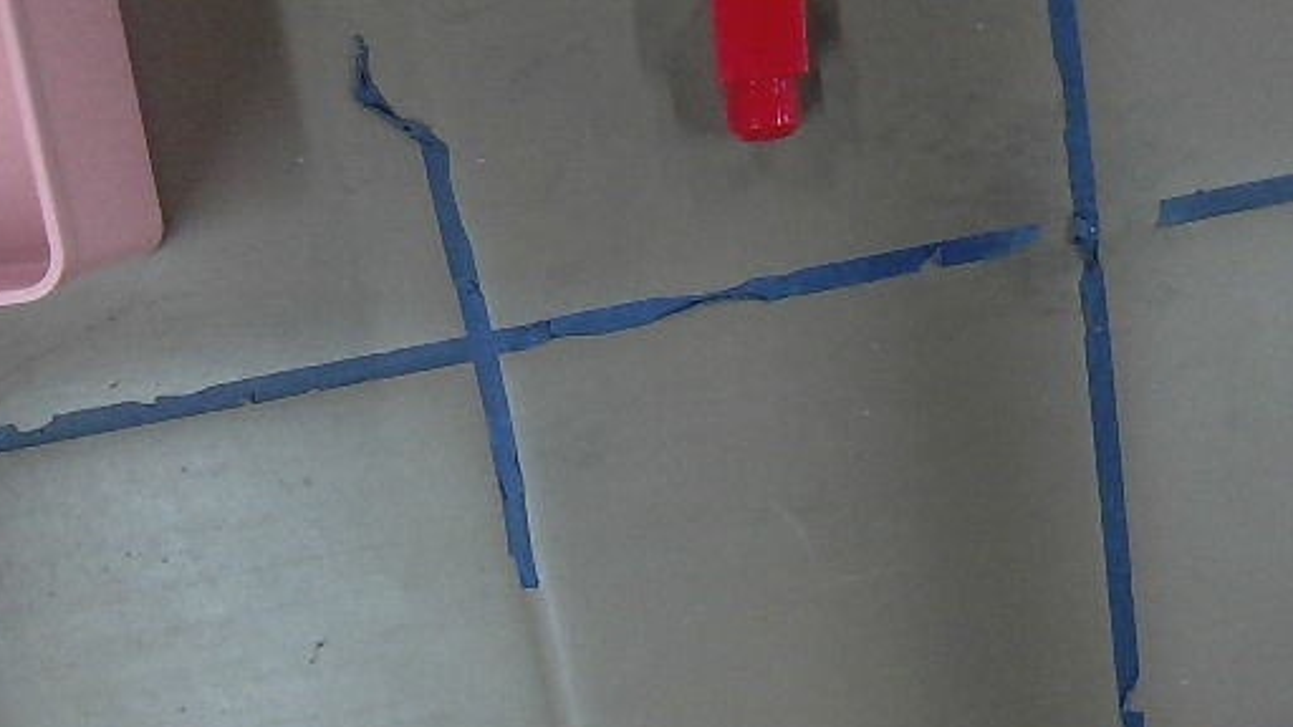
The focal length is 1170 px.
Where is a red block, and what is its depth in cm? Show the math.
Position in the image: (761, 39)
Opposite edges: (718, 54), (806, 50)
Apparent size = sqrt((806 - 718)**2 + (54 - 50)**2) = 88 px
Actual size ~ 3.1 cm
Depth = focal length * actual size / apparent size = 1170 * 3.1 / 88 = 41.2 cm
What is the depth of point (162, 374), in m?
0.465
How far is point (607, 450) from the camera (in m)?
0.472
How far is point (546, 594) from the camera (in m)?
0.487
